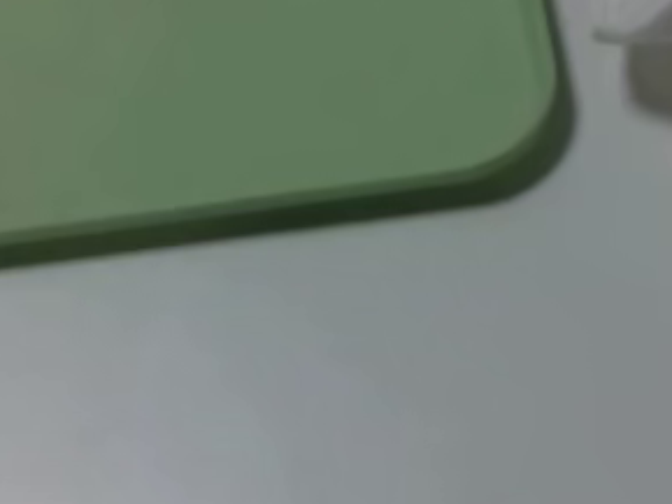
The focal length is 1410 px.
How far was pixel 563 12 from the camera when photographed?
37.1 cm

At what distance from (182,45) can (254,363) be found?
0.098m

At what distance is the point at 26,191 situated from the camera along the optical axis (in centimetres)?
36.6

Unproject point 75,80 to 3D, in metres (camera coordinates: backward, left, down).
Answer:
(-0.381, 0.070, -0.046)

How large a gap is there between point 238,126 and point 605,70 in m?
0.096

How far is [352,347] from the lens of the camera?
33.3 centimetres

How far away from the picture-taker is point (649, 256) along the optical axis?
33.5 cm

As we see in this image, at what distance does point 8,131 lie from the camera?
375 mm

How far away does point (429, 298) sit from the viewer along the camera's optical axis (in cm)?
33.6

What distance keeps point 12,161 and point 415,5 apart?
115mm

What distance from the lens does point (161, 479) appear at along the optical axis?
0.324m

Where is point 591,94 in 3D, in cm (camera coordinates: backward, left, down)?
(-35.8, -6.5, -4.0)

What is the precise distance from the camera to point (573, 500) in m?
0.310

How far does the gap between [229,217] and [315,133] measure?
0.033m

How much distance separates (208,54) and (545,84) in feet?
0.298

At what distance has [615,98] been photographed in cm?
35.6

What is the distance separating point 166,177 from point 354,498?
100 mm

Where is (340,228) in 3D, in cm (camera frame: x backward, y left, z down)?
(-34.7, -0.1, -0.6)
